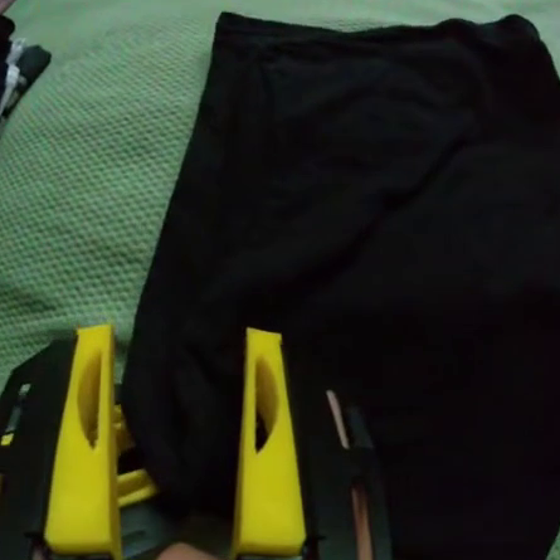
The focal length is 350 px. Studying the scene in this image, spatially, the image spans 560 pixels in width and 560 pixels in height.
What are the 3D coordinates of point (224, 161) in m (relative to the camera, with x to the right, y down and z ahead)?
(-0.041, -0.097, 0.282)

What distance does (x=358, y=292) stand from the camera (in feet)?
0.781

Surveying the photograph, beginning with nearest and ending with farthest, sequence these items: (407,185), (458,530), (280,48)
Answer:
(458,530) < (407,185) < (280,48)

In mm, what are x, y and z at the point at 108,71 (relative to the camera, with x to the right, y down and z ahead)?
(-175, -247, 340)

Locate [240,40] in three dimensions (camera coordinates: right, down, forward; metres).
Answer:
(-0.024, -0.237, 0.315)

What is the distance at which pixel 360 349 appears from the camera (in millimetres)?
230

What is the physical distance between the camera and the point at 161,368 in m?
0.224

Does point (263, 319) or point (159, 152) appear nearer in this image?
point (263, 319)

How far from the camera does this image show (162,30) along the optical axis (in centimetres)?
36.1

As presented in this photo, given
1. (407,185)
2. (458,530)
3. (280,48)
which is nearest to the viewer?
(458,530)

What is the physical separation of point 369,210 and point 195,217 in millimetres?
130

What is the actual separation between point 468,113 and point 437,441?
0.882 ft

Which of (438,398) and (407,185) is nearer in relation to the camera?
(438,398)

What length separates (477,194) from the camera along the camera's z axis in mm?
260

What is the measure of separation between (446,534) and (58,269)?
0.364m

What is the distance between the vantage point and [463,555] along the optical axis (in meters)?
0.186

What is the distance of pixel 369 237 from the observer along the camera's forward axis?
0.845ft

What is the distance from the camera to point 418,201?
26.5 cm

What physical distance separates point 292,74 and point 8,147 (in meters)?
0.314

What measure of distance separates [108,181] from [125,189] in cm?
2.1

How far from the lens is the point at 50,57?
0.368 m
